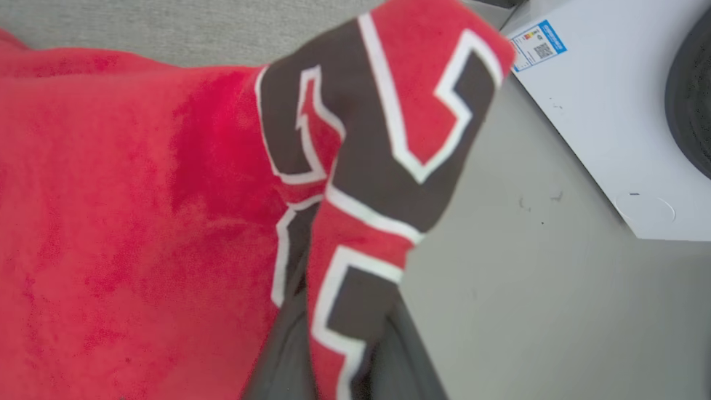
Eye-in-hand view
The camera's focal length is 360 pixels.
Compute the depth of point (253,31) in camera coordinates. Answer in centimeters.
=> 18.2
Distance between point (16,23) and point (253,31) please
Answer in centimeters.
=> 9.9
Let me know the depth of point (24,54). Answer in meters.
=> 0.124
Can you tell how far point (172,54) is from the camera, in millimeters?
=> 162
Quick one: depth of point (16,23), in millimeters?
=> 134
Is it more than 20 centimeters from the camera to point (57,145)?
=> Nope
